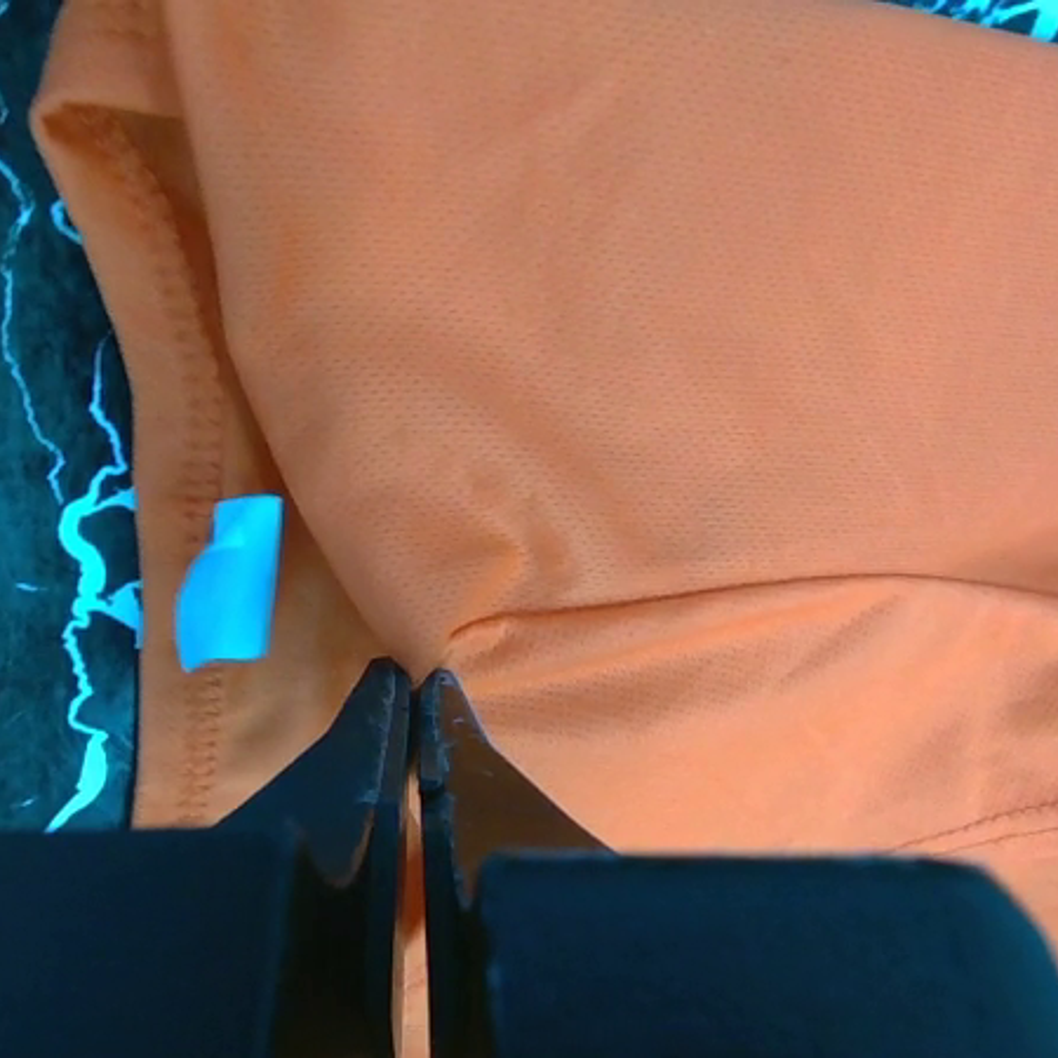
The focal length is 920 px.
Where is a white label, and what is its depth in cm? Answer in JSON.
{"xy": [229, 581], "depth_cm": 14.1}
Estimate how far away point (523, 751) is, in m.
0.17
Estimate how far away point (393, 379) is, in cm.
13.6
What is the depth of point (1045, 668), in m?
0.22
